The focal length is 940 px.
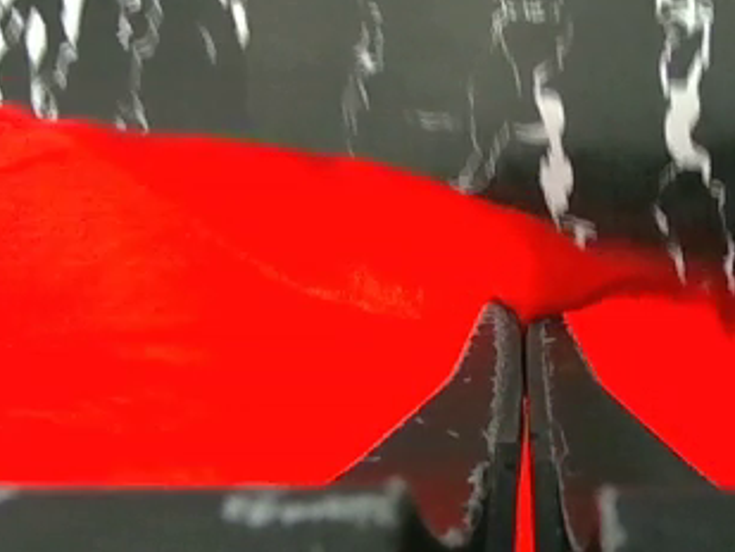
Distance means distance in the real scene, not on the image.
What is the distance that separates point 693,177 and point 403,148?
78mm

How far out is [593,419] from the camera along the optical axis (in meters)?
0.095

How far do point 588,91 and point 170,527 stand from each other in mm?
202

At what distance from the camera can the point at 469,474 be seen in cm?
8.3

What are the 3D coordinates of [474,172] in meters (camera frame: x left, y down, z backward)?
(-0.028, -0.027, -0.238)

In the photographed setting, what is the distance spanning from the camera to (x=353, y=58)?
0.255 m

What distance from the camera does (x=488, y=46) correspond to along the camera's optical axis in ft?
0.770

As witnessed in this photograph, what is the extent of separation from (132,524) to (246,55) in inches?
9.81

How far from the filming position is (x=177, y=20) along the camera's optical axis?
0.286 meters

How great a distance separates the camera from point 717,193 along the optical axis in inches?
8.11

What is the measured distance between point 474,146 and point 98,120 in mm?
126

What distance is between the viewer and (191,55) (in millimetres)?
283

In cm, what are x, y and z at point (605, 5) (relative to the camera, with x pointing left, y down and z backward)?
(-5.8, -6.6, -21.8)

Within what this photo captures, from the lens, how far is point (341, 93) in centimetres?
25.7

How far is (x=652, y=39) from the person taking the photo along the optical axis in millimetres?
213

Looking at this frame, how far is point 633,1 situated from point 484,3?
0.131 feet

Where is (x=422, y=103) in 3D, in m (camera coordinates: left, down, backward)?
(-0.015, -0.046, -0.245)
